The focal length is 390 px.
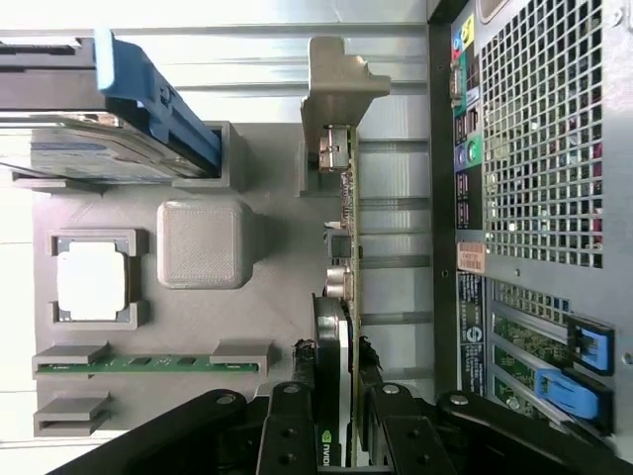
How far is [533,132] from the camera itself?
16.7 centimetres

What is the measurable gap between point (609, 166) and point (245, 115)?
211 mm

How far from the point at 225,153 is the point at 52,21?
16.7cm

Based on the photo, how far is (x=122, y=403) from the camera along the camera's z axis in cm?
26.4

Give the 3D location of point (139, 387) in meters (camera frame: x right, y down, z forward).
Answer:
(-0.120, 0.099, 0.264)

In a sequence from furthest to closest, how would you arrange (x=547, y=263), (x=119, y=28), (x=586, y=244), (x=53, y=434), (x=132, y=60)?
(x=119, y=28)
(x=53, y=434)
(x=547, y=263)
(x=586, y=244)
(x=132, y=60)

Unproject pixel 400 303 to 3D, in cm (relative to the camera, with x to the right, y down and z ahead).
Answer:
(5.9, 4.3, 27.3)

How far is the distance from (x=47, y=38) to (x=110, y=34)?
0.23 meters

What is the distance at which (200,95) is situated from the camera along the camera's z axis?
0.27 metres

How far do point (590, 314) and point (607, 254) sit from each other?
0.075 ft

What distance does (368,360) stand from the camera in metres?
0.14

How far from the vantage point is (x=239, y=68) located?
10.46 inches

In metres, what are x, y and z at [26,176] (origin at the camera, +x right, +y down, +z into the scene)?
(-0.165, -0.037, 0.220)

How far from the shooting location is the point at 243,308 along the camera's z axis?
26.6 cm

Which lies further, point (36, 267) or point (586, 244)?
point (36, 267)

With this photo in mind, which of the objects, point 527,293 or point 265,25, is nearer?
point 527,293

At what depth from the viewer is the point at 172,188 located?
10.21 inches

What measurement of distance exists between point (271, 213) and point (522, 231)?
15.3 cm

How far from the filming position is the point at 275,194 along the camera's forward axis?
0.26m

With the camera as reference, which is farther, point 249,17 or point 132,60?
point 249,17

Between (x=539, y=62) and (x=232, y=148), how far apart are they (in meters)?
0.16

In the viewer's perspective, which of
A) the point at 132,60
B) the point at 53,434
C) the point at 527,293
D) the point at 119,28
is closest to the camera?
the point at 132,60

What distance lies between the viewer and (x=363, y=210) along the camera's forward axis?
0.889ft
